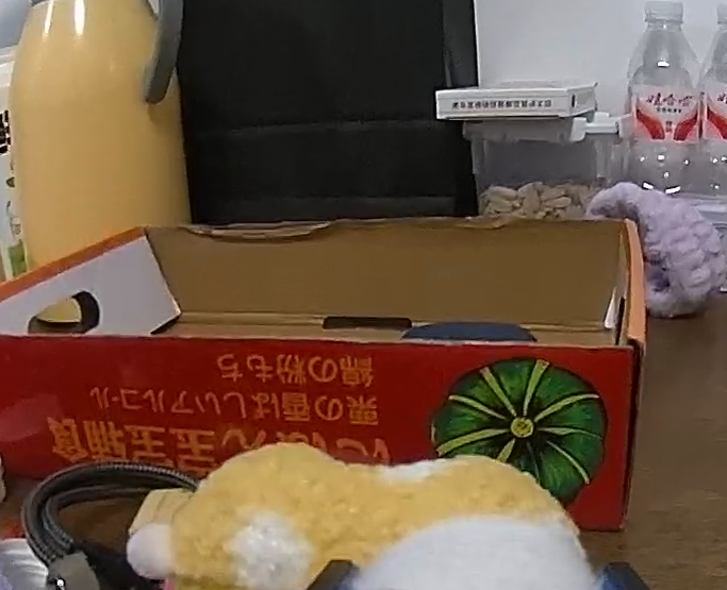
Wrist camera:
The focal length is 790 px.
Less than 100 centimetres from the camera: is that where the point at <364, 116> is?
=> Yes
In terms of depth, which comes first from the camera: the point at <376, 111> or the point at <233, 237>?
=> point at <233, 237>
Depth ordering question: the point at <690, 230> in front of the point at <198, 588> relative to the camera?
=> No
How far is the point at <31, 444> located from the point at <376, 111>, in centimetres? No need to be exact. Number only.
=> 39
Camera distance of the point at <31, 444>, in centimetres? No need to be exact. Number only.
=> 32
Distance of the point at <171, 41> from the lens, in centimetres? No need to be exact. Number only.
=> 53
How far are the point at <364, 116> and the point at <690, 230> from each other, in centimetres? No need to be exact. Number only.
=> 27
